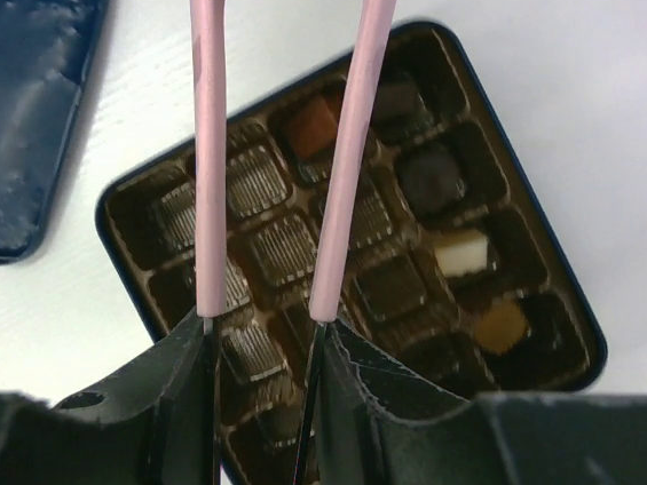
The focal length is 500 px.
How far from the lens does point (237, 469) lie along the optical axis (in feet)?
0.767

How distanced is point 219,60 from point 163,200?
0.518 feet

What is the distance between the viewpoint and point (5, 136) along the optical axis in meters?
0.270

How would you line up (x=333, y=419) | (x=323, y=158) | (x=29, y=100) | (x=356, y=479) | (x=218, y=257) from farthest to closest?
1. (x=29, y=100)
2. (x=323, y=158)
3. (x=218, y=257)
4. (x=333, y=419)
5. (x=356, y=479)

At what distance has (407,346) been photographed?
0.246 m

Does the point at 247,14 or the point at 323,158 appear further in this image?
the point at 247,14

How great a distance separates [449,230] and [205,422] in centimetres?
18.2

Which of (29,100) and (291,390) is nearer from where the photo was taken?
(291,390)

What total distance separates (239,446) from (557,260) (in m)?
0.171

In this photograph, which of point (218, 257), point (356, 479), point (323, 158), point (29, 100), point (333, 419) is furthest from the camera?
point (29, 100)

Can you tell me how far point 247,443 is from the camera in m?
0.239

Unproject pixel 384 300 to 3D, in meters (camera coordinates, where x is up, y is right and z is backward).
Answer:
(-0.028, 0.029, -0.246)

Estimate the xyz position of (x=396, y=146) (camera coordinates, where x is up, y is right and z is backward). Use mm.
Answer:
(45, 34, -240)

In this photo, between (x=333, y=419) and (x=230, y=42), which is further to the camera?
(x=230, y=42)

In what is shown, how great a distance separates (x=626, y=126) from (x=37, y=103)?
0.327 meters

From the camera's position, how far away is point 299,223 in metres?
0.243

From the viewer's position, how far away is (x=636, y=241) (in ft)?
0.945

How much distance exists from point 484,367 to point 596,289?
0.089 m

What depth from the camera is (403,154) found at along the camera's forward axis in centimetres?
24.1

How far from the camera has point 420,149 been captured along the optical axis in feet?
0.792

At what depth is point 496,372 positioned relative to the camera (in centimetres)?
25.4

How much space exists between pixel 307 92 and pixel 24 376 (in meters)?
0.239

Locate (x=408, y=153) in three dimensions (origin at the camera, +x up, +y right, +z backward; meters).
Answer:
(0.042, 0.039, -0.241)
